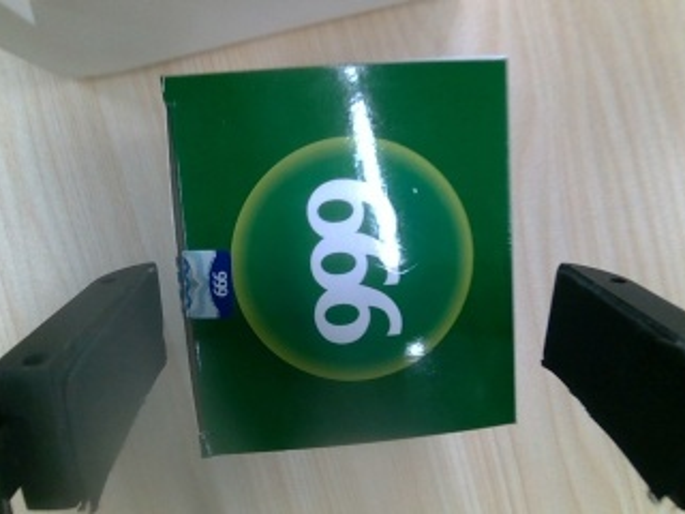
deeper object, the spot at (x=649, y=238) vs the spot at (x=302, y=86): spot at (x=649, y=238)
the glossy green box located at (x=343, y=258) range from camera (cm): 10.5
the spot at (x=163, y=442)–the glossy green box located at (x=343, y=258) distance (cm): 12.8
more distant: the spot at (x=48, y=476) or the spot at (x=163, y=442): spot at (x=163, y=442)
real distance the spot at (x=255, y=369) to the spot at (x=362, y=345) (cm): 2.5
